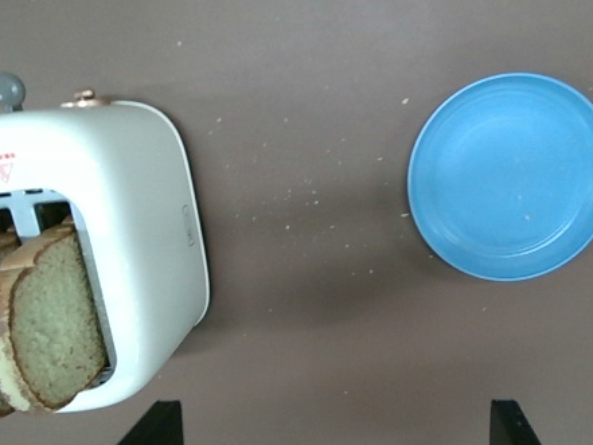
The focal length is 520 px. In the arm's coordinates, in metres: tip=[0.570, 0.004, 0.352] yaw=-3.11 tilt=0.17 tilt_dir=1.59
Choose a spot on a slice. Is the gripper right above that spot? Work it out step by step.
Slice: pixel (36, 316)
Going straight down, the gripper lands at: (361, 185)
Gap right in the picture ≈ -0.196 m
Gap up in the picture ≈ -0.037 m
Picture right, in the arm's axes = (cos(yaw), sin(yaw)) = (cos(-3.11), sin(-3.11)) = (-1.000, -0.032)
Picture up, in the arm's axes = (-sin(yaw), cos(yaw)) = (0.032, -1.000)
Move = gap right × picture right + gap up × picture up = -0.196 × (-1.000, -0.032) + (-0.037) × (0.032, -1.000) = (0.195, 0.043) m
New position = tip + move = (0.570, 0.004) + (0.195, 0.043) = (0.765, 0.047) m
Distance to move = √(0.195² + 0.043²) = 0.200 m
Lined up (within 0.02 m)? 0.200 ≥ 0.02, so no
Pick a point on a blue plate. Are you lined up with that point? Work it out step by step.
Blue plate: pixel (515, 162)
Going straight down, the gripper lands at: (361, 185)
Gap right in the picture ≈ 0.151 m
Gap up in the picture ≈ 0.021 m
Picture right, in the arm's axes = (cos(yaw), sin(yaw)) = (cos(-3.11), sin(-3.11)) = (-1.000, -0.032)
Picture up, in the arm's axes = (-sin(yaw), cos(yaw)) = (0.032, -1.000)
Move = gap right × picture right + gap up × picture up = 0.151 × (-1.000, -0.032) + 0.021 × (0.032, -1.000) = (-0.150, -0.026) m
New position = tip + move = (0.570, 0.004) + (-0.150, -0.026) = (0.420, -0.022) m
Distance to move = √((-0.150)² + (-0.026)²) = 0.152 m
Lined up (within 0.02 m)? 0.152 ≥ 0.02, so no
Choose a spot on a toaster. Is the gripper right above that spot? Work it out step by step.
Toaster: pixel (93, 160)
Going straight down, the gripper lands at: (361, 185)
Gap right in the picture ≈ -0.175 m
Gap up in the picture ≈ 0.052 m
Picture right, in the arm's axes = (cos(yaw), sin(yaw)) = (cos(-3.11), sin(-3.11)) = (-1.000, -0.032)
Picture up, in the arm's axes = (-sin(yaw), cos(yaw)) = (0.032, -1.000)
Move = gap right × picture right + gap up × picture up = -0.175 × (-1.000, -0.032) + 0.052 × (0.032, -1.000) = (0.177, -0.046) m
New position = tip + move = (0.570, 0.004) + (0.177, -0.046) = (0.747, -0.042) m
Distance to move = √(0.177² + (-0.046)²) = 0.183 m
Lined up (within 0.02 m)? 0.183 ≥ 0.02, so no
